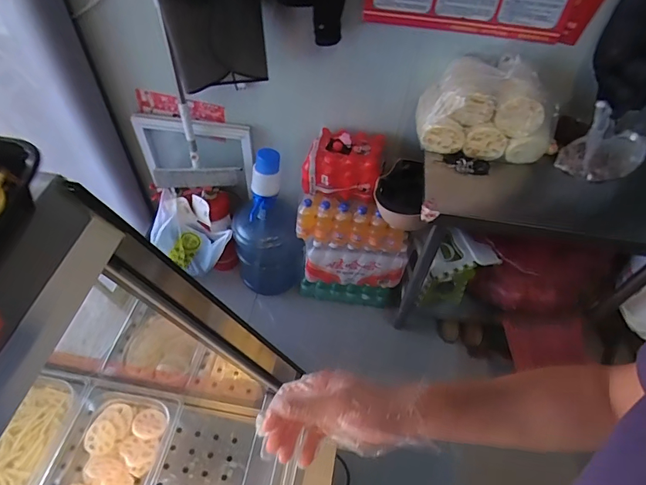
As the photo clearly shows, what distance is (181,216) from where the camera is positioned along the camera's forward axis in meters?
1.593

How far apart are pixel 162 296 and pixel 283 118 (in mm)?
1135

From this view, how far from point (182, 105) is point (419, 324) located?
127.1 cm

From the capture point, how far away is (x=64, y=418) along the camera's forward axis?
0.755 meters

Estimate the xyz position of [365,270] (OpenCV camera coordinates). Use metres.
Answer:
(0.166, 0.109, 1.599)

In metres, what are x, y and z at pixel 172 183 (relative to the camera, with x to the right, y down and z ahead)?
(-0.564, -0.221, 1.547)

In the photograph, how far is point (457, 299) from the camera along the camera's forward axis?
1596mm

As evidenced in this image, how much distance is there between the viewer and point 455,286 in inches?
61.47

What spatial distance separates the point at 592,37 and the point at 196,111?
1.312 metres

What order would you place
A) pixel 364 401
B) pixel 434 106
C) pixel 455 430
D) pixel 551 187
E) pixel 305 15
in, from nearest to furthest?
1. pixel 364 401
2. pixel 455 430
3. pixel 305 15
4. pixel 434 106
5. pixel 551 187

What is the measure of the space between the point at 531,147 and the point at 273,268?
3.343 feet

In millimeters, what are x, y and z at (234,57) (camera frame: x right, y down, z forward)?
(-228, -479, 1067)

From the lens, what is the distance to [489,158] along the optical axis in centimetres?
120.6

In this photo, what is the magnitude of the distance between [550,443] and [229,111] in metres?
1.309

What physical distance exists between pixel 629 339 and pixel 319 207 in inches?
49.89

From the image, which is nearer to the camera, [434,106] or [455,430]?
[455,430]

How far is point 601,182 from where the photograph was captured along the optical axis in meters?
1.252

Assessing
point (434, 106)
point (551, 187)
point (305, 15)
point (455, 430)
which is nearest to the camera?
point (455, 430)

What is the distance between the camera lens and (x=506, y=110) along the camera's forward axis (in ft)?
3.793

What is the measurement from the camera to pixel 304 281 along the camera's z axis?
173.1cm

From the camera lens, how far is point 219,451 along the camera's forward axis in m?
0.761

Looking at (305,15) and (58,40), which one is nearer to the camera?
(305,15)

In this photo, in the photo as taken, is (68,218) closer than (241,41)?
Yes
